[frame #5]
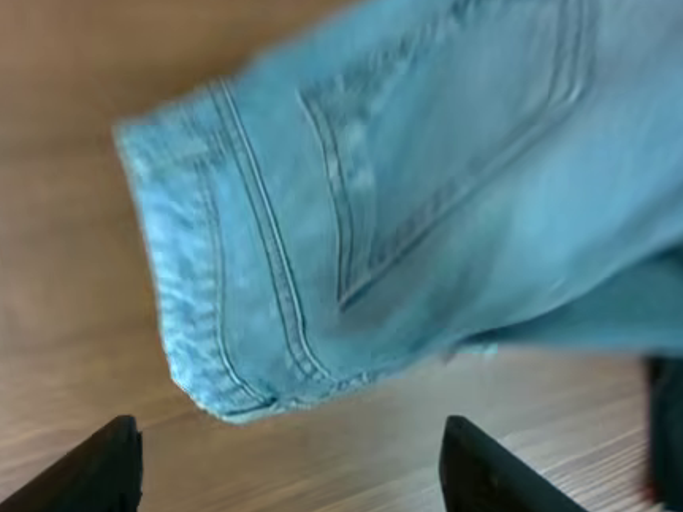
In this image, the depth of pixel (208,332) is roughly 275 millimetres.
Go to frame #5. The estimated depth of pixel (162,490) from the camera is 268 millimetres.
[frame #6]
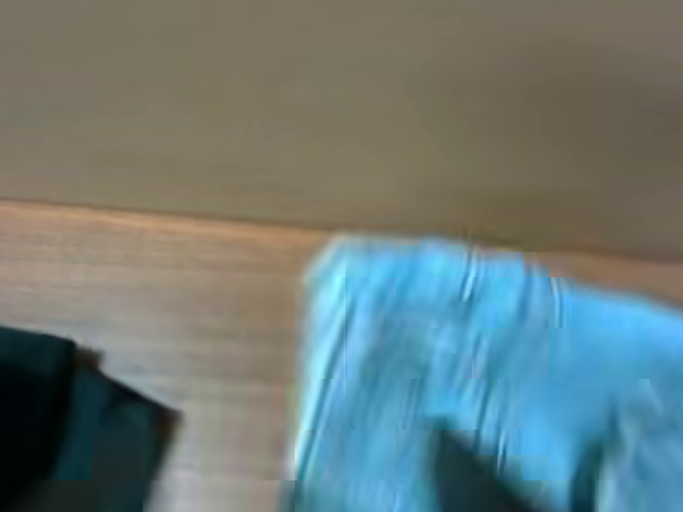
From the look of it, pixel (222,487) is 254 millimetres from the camera.
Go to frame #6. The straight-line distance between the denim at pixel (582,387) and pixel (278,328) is 165 millimetres.
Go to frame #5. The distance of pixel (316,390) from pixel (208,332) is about 77 millimetres.
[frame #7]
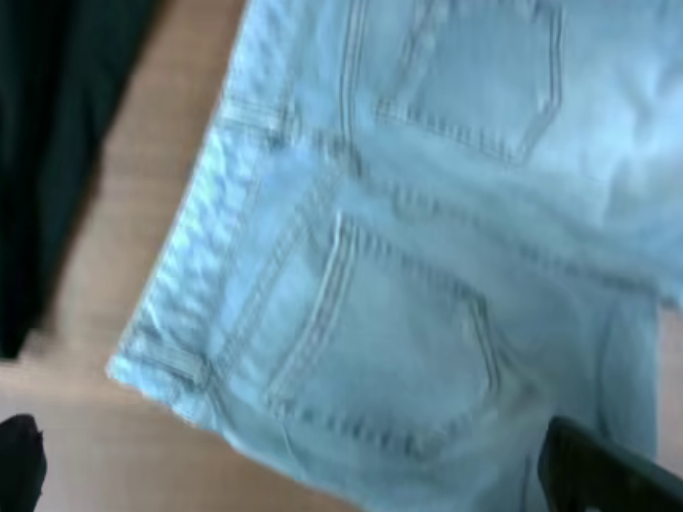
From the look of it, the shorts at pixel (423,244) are 346 millimetres from the camera.
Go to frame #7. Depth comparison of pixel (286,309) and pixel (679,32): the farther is pixel (679,32).
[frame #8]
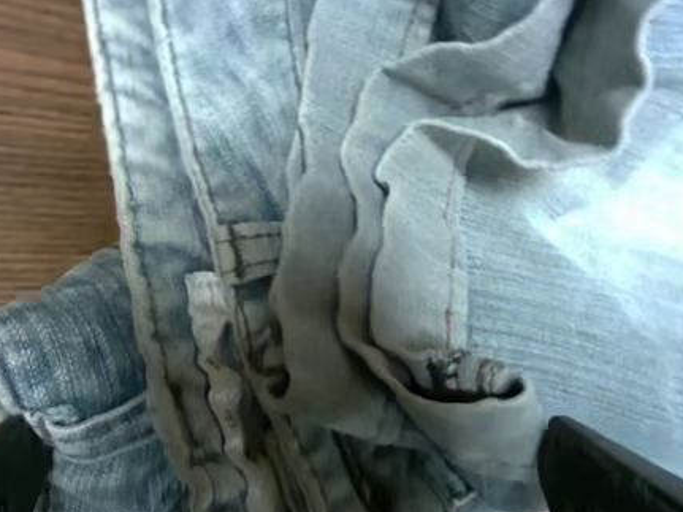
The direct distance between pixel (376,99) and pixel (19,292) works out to 98 millimetres.
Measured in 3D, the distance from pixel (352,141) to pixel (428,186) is 22 millimetres.
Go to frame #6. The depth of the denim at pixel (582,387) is 278 millimetres.
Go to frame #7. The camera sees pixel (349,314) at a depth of 333 millimetres.
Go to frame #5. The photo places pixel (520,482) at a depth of 70 millimetres.
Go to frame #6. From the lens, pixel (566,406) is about 274 millimetres away.
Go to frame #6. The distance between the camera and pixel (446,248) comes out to 321 millimetres.
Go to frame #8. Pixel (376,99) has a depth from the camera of 132 millimetres.
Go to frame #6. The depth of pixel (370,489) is 255 millimetres.
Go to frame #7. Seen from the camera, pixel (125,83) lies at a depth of 300 millimetres.
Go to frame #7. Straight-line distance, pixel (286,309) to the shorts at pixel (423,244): 100 millimetres.
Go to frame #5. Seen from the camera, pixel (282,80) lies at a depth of 303 millimetres.
